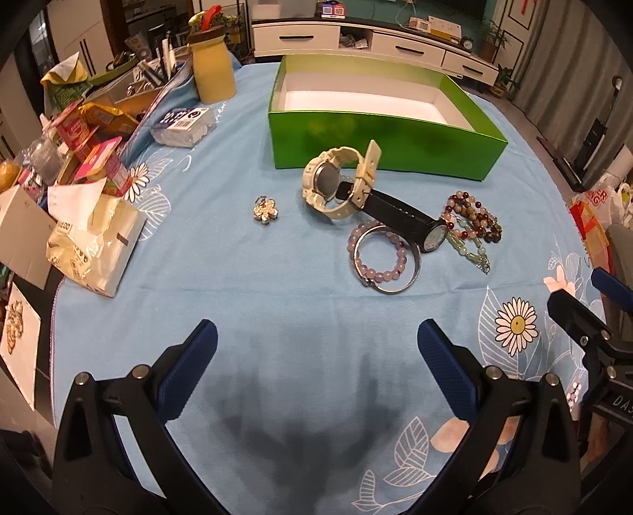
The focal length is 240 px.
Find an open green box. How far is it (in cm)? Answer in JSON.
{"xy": [387, 138], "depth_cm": 21.6}
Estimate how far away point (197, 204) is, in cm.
22.6
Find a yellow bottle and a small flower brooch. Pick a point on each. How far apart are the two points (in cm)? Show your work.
Yellow bottle: pixel (211, 67), depth ≈ 28.0 cm
Small flower brooch: pixel (264, 210), depth ≈ 21.1 cm
Difference across the image ≈ 28.5 cm
Depth difference = 28.0 - 21.1 = 6.9 cm
Distance = sqrt(difference across the image^2 + depth difference^2) = sqrt(28.5^2 + 6.9^2) = 29.3 cm
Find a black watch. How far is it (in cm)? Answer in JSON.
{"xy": [412, 224], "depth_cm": 18.9}
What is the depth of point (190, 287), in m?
0.186
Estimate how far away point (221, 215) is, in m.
0.221
